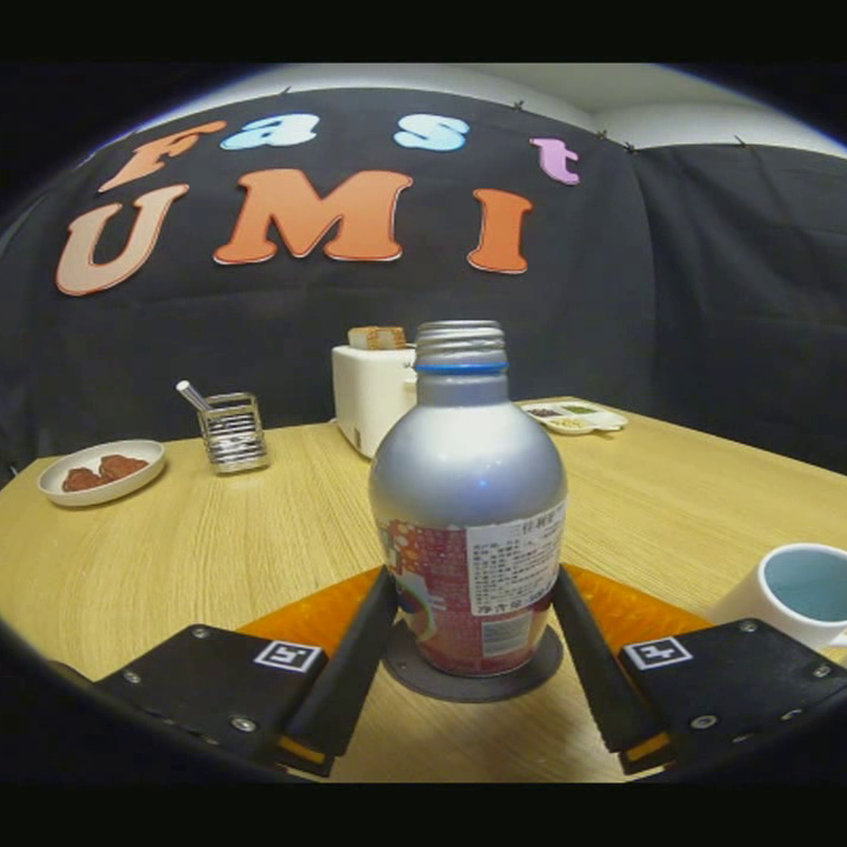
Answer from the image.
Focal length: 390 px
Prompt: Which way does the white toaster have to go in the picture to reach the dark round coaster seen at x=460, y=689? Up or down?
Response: down

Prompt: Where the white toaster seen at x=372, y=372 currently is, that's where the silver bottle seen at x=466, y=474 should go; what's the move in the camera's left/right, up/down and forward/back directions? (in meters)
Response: left by 0.093, up by 0.090, forward by 0.289

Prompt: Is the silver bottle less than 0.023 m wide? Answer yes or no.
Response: No.

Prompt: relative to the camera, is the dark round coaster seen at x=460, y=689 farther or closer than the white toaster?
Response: closer

